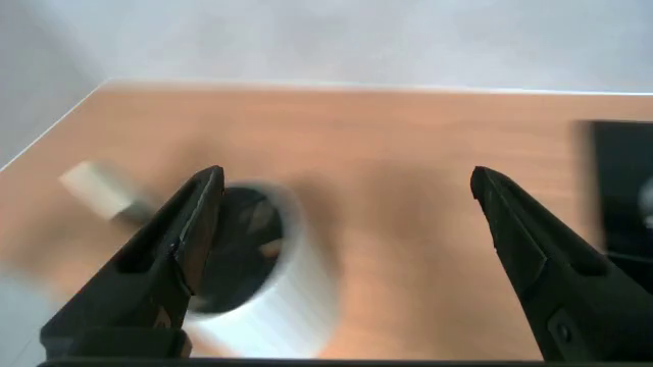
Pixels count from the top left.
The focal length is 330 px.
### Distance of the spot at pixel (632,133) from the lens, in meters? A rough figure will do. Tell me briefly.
Roughly 0.49 meters from the viewpoint.

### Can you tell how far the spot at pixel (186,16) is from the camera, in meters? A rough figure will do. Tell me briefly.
I'd say 0.63 meters.

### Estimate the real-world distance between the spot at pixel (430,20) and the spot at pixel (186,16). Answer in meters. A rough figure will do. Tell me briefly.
It comes to 0.45 meters.

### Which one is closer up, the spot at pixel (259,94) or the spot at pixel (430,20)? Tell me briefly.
It's the spot at pixel (430,20).

